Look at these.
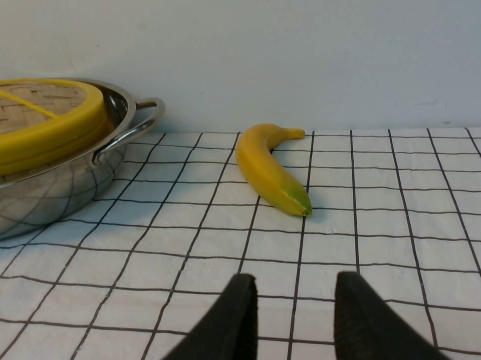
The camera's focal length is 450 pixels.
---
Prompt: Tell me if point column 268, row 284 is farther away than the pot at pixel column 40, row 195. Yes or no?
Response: no

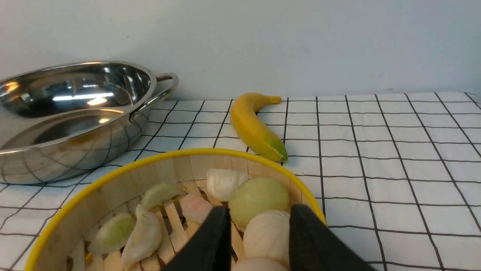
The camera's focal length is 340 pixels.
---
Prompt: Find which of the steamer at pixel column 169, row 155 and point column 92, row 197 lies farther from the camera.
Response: the steamer at pixel column 169, row 155

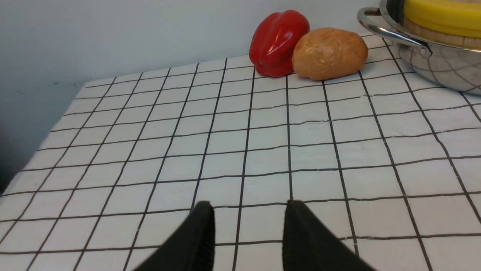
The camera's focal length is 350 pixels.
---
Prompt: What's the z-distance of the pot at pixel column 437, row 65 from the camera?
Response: about 14.8 inches

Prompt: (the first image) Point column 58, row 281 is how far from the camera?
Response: about 14.3 inches

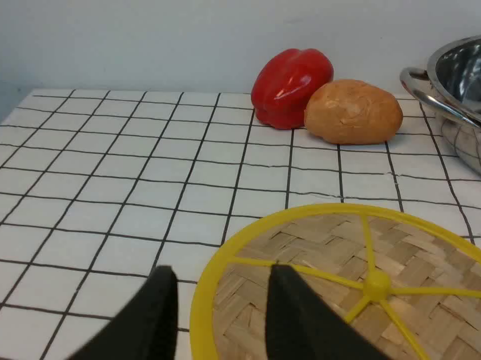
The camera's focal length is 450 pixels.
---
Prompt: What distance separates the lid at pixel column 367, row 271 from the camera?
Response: about 11.6 inches

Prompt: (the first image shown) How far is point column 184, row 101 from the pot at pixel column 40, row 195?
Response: about 9.5 inches

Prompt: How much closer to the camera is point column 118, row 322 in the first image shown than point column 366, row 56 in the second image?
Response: 8.3 inches

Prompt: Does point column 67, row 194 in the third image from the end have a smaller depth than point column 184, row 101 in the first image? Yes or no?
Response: yes

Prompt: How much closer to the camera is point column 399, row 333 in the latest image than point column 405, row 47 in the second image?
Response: 10.3 inches

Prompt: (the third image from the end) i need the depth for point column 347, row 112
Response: about 20.4 inches

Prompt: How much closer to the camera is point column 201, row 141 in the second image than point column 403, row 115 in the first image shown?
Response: 3.2 inches

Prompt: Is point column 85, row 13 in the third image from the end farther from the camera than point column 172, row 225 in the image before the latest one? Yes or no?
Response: yes

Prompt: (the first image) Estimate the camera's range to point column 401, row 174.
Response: about 18.2 inches

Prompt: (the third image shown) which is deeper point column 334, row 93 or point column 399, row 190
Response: point column 334, row 93

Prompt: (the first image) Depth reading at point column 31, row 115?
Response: about 17.8 inches

